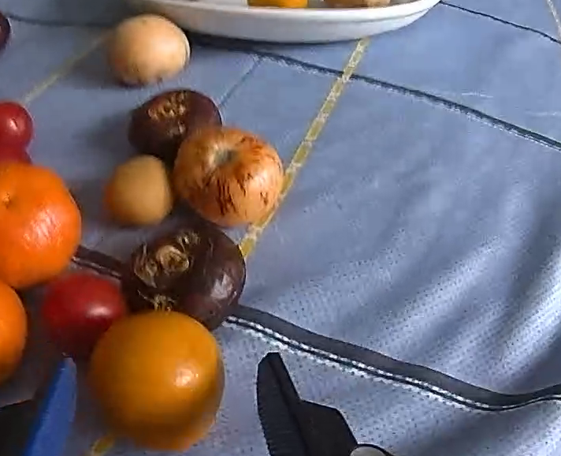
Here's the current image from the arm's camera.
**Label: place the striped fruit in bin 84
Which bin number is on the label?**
Bin 84

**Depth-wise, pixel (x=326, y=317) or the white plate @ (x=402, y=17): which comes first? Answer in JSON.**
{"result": "pixel (x=326, y=317)"}

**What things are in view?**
There are orange, red, tan and dark purple-brown round fruits, a striped apple-like fruit, a white dish, a blue patterned cloth and gripper jaws.

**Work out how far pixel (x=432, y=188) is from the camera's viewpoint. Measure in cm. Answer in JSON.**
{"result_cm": 21.2}

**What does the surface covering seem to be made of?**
It seems to be made of woven fabric.

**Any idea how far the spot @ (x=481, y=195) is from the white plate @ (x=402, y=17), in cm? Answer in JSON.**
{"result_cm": 12.0}

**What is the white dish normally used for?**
Holding or serving food

